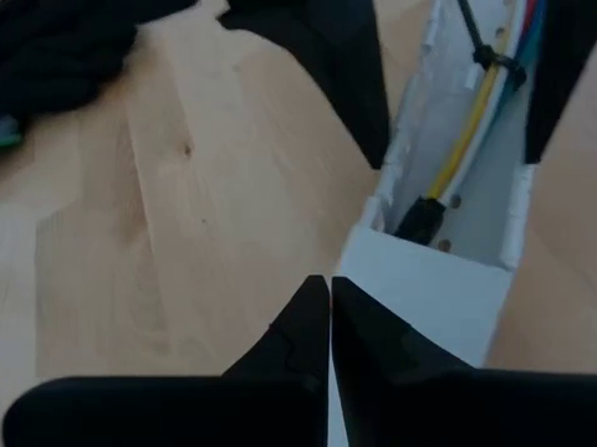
The surface at (189,307) and the surface at (25,204): which of them is farther from the lens? Reply in plain English.
From the camera's viewpoint, the farther of the surface at (189,307) and the surface at (25,204) is the surface at (25,204).
How far does the camera sit from the surface at (56,174)? Reply in plain English.
The surface at (56,174) lies at roughly 0.291 m from the camera.
What's the z-distance of the surface at (1,360) from the camera? Reply in plain English.
From the lens, the surface at (1,360) is about 0.233 m away.
is the surface at (586,293) behind the surface at (153,145) depth-wise
True or false?
False.
How far does the surface at (361,104) lie from the point of view of this shot? Reply in plain English.
The photo places the surface at (361,104) at a depth of 0.146 m.
How far do you reckon the surface at (153,145) is from the surface at (56,174)? Reply in plain English.
Going straight from the surface at (153,145) to the surface at (56,174) covers 0.085 m.
